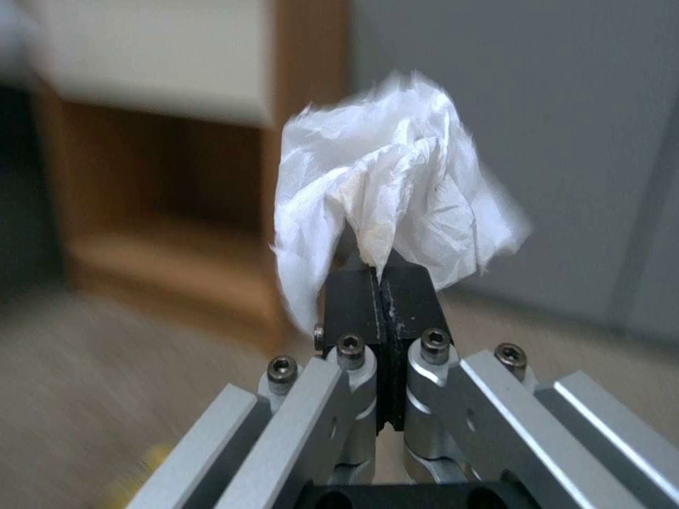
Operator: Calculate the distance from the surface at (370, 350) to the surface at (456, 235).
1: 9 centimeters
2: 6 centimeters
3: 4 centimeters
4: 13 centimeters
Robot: 2
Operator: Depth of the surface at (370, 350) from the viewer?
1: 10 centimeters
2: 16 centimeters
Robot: 1
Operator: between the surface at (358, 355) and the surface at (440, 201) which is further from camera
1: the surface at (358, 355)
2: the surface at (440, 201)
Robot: 2
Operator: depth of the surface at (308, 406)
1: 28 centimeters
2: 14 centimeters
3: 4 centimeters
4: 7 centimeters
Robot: 4
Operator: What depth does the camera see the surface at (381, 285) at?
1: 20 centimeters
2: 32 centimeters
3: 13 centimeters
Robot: 3
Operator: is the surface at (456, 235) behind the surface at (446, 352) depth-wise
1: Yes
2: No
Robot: 1
